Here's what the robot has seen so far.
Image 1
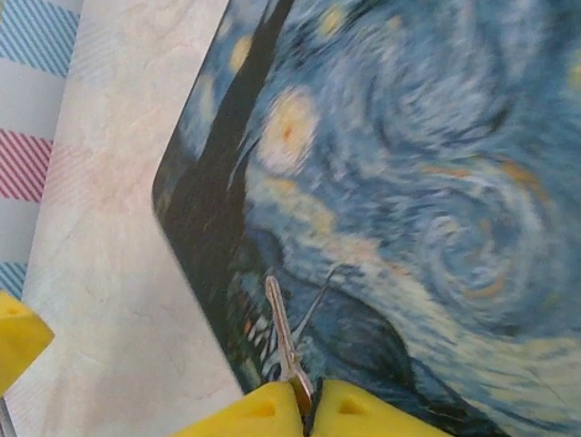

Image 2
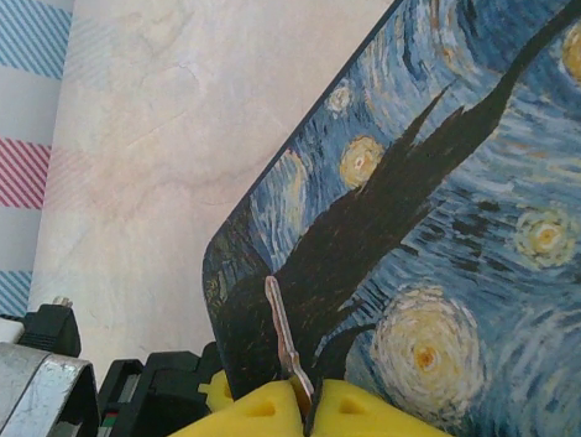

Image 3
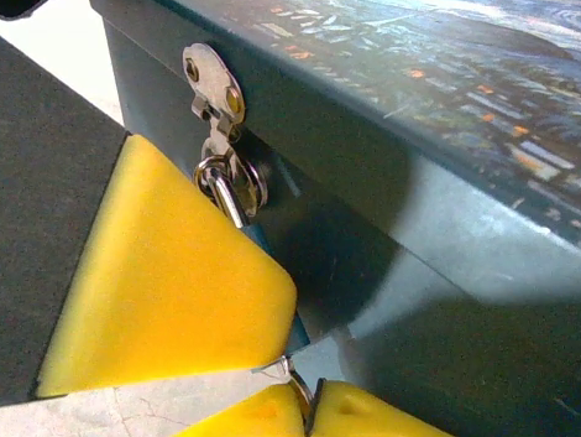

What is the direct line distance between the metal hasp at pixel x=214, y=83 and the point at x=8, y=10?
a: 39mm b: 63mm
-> b
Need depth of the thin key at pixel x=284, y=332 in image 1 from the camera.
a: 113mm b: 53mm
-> a
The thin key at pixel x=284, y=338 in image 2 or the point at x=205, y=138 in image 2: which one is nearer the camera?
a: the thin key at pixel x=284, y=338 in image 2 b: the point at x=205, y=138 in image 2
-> a
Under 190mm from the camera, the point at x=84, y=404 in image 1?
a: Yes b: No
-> b
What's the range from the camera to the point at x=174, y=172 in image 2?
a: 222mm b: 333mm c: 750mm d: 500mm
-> b
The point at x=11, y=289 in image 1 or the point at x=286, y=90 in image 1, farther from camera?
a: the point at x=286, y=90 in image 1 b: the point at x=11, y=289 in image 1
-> b
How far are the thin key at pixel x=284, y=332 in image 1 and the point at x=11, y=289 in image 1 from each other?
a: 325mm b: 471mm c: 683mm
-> c
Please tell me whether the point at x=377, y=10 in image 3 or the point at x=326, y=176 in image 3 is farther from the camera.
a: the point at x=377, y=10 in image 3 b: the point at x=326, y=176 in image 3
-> a
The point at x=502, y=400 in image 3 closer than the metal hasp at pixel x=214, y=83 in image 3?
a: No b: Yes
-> b
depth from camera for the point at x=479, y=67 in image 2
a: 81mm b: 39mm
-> a
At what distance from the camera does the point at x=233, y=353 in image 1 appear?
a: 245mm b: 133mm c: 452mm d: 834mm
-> b
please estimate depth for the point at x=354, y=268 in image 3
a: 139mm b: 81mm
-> b
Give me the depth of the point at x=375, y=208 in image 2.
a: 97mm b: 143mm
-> a
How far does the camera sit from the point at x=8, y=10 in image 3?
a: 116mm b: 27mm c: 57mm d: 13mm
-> a
